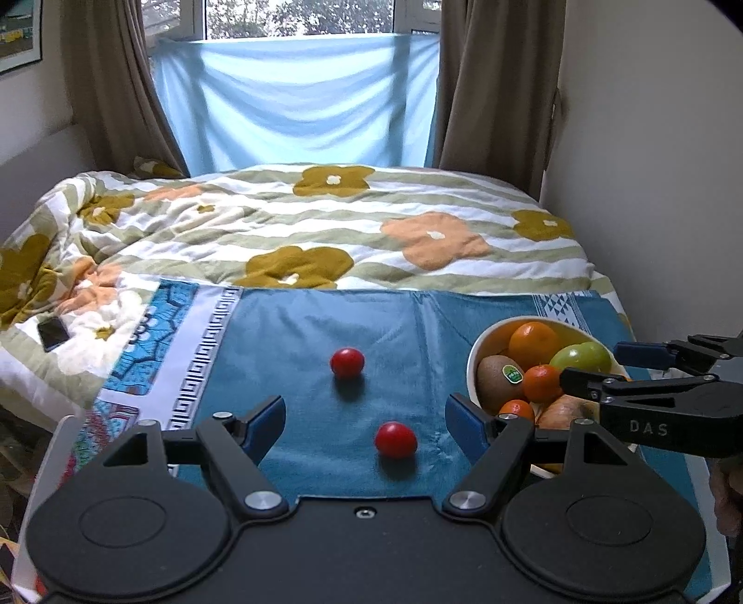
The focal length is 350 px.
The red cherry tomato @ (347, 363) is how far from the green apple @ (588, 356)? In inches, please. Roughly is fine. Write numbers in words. nine inches
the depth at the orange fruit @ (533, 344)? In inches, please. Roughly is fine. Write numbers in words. twelve inches
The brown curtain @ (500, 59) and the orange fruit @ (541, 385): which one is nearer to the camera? the orange fruit
